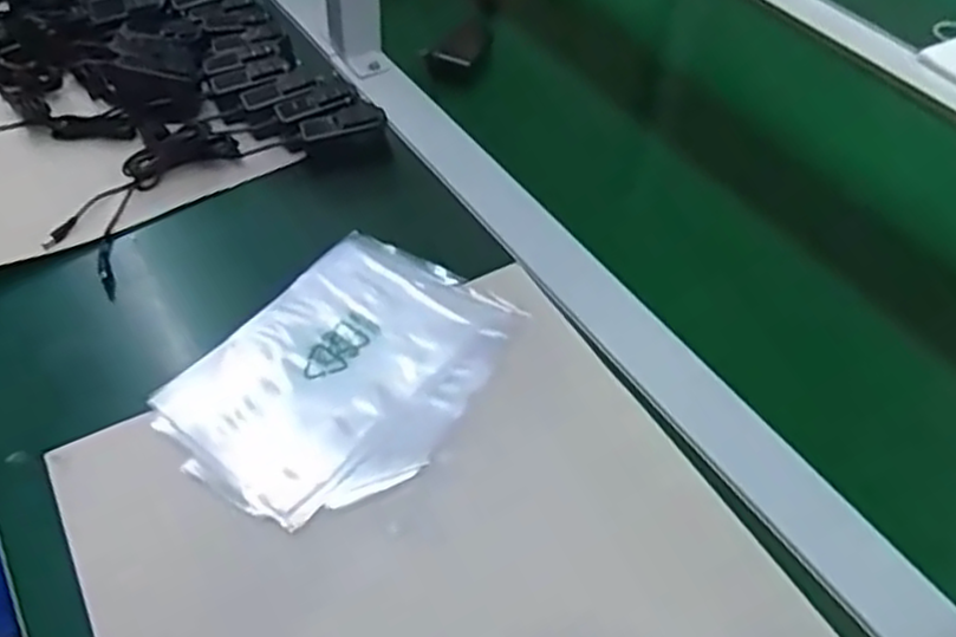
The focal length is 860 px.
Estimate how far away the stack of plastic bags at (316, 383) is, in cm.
59.2
